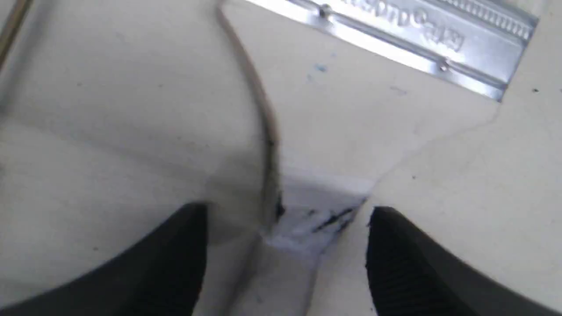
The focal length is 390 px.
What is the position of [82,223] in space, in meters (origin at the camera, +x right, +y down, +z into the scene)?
(-0.058, 0.022, 0.116)

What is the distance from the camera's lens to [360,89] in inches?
4.85

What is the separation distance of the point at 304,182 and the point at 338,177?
0.037 ft

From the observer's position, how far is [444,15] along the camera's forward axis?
4.87 inches

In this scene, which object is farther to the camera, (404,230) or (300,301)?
(300,301)

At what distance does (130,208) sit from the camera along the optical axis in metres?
0.118

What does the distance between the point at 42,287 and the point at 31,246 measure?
0.013m

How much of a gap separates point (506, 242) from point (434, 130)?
59 millimetres

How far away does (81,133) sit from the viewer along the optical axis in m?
0.112

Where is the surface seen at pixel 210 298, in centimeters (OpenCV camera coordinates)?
(-2.3, 4.9, 12.8)

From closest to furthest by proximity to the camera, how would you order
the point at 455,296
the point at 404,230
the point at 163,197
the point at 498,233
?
the point at 455,296
the point at 404,230
the point at 163,197
the point at 498,233

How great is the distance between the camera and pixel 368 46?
12.1 cm

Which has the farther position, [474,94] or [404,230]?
[474,94]

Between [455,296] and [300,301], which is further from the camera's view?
[300,301]

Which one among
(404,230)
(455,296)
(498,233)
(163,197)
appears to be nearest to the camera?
(455,296)

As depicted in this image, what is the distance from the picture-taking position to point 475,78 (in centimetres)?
13.0

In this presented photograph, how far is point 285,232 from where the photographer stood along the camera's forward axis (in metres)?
0.127

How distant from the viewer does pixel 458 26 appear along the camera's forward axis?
0.412 feet

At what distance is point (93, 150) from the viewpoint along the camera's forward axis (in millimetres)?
113

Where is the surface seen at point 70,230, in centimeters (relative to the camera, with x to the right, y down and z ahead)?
(-6.2, 2.4, 11.6)

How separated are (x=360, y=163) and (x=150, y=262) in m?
0.072

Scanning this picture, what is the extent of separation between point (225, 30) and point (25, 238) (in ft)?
0.274
